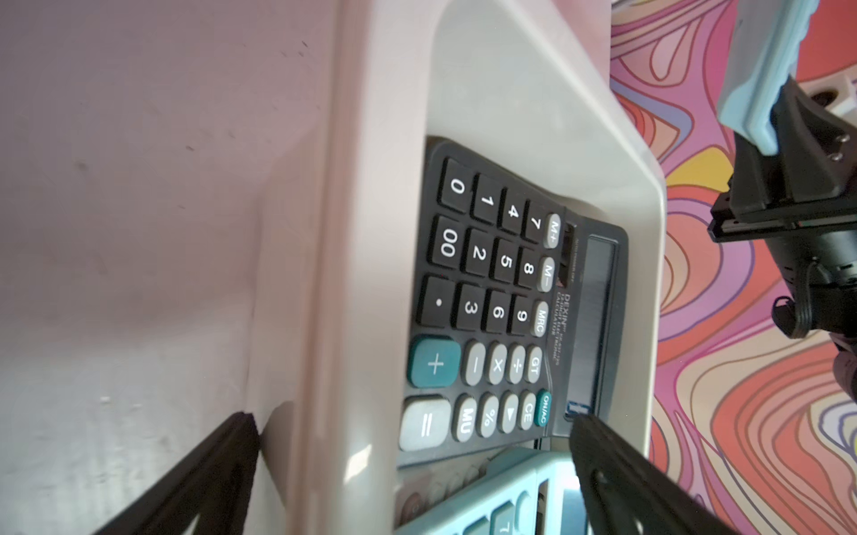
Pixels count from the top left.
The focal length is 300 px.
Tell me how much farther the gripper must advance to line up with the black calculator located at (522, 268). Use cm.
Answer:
7.5 cm
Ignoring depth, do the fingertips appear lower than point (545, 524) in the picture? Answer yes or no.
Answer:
no
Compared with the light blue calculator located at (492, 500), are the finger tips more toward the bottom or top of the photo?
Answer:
top
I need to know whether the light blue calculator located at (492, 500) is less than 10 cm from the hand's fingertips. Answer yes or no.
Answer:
yes
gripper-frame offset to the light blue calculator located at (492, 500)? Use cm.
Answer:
2.9 cm right; 6.9 cm down; 1.6 cm forward
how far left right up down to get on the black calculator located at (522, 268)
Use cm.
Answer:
4.7 cm right; 1.6 cm up
